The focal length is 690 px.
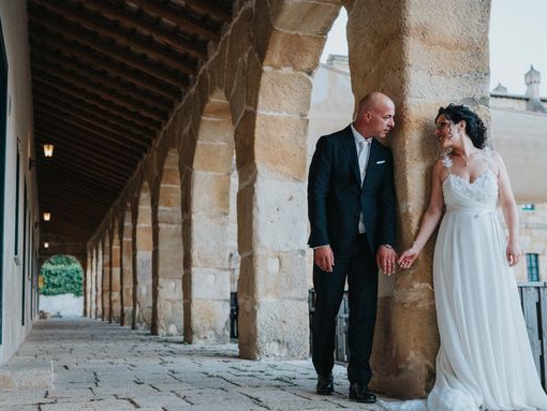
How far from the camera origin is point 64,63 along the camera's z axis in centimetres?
874

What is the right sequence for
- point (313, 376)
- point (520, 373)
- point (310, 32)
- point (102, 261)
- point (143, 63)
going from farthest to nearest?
point (102, 261) > point (143, 63) > point (310, 32) > point (313, 376) > point (520, 373)

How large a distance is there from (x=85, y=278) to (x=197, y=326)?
20.2 metres

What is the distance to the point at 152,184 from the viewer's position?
1036 centimetres

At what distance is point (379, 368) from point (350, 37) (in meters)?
1.76

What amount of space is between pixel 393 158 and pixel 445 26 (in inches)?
26.0

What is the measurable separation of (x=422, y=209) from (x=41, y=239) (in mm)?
22635

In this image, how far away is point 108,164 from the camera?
12973 mm

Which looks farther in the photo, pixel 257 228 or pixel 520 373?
pixel 257 228

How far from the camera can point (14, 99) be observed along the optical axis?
576 cm

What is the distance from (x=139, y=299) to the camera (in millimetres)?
11457

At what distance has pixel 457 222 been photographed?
2.94 m

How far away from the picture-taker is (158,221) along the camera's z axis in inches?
377

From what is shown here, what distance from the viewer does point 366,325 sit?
10.2 ft

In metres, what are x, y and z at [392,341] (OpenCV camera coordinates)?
(0.55, 0.63, 3.18)

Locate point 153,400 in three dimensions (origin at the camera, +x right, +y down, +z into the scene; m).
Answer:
(-0.54, 0.89, 3.11)

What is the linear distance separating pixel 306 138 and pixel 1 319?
2.68m

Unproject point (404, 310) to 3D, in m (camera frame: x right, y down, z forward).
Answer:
(0.59, 0.48, 3.10)

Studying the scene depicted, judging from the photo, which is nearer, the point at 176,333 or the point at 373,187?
the point at 373,187

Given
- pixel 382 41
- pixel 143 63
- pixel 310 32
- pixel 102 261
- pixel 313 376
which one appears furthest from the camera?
pixel 102 261

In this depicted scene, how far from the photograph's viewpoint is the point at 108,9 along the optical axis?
22.4 ft

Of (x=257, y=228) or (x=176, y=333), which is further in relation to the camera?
(x=176, y=333)

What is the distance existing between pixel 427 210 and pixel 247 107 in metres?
2.90
